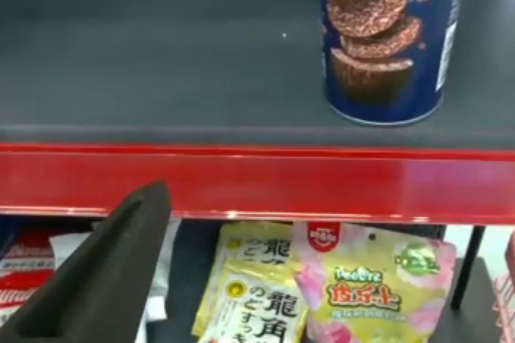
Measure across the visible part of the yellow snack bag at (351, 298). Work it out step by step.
Actual size ≈ 15.8 cm
Edge pixels: (300, 288), (439, 316)
Size in the image = √((439 − 300)² + (316 − 288)²) = 142 px
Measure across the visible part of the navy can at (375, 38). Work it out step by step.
Actual size ≈ 6.3 cm
Edge pixels: (323, 38), (452, 38)
Size in the image = 452 − 323 = 129 px
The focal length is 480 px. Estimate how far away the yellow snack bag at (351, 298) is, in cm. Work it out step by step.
Depth = focal length × actual size ÷ size in the image = 480 × 15.8 ÷ 142 = 53.4 cm
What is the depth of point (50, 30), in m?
0.35
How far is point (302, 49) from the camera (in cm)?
31.8
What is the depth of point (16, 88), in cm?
29.2
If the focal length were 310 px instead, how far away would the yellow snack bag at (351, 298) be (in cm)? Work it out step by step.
Depth = focal length × actual size ÷ size in the image = 310 × 15.8 ÷ 142 = 34.5 cm
